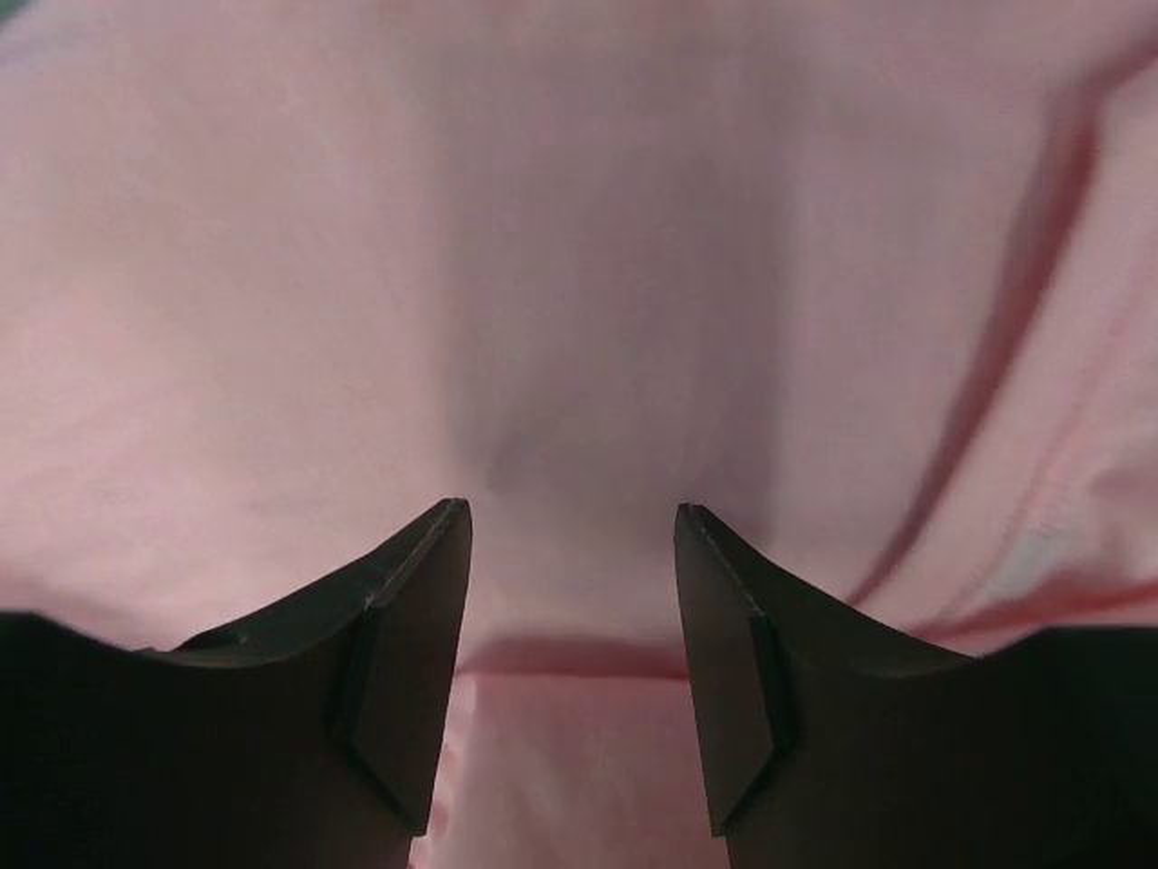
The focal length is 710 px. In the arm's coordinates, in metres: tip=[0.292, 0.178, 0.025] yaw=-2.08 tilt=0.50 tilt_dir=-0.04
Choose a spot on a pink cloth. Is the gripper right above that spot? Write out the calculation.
Pink cloth: pixel (543, 236)
Where the gripper would land: (583, 490)
Gap right in the picture ≈ -0.008 m
Gap up in the picture ≈ 0.056 m
Picture right, in the arm's axes = (cos(yaw), sin(yaw)) = (cos(-2.08), sin(-2.08)) = (-0.487, -0.873)
Picture up, in the arm's axes = (-sin(yaw), cos(yaw)) = (0.873, -0.487)
Move = gap right × picture right + gap up × picture up = -0.008 × (-0.487, -0.873) + 0.056 × (0.873, -0.487) = (0.053, -0.020) m
Target = tip + move = (0.292, 0.178) + (0.053, -0.020) = (0.345, 0.158) m
Distance to move = √(0.053² + (-0.020)²) = 0.057 m
Lined up (within 0.02 m)? 0.057 ≥ 0.02, so no
